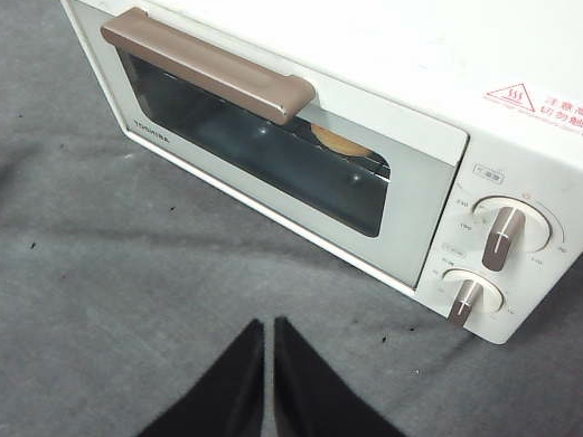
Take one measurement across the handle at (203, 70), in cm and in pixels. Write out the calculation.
Physical span ≈ 2.5 cm
Edge pixels: (196, 86), (214, 47)
Span in pixels = √((214 - 196)² + (86 - 47)²) = 43 px
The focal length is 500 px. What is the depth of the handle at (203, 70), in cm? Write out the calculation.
Distance from the camera = focal length · physical span / span in pixels = 500 · 2.5 / 43 = 29.1 cm
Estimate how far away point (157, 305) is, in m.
0.407
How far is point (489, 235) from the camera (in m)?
0.238
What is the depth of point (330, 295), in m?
0.400
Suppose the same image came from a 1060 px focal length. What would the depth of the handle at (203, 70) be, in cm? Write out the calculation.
Distance from the camera = focal length · physical span / span in pixels = 1060 · 2.5 / 43 = 61.6 cm
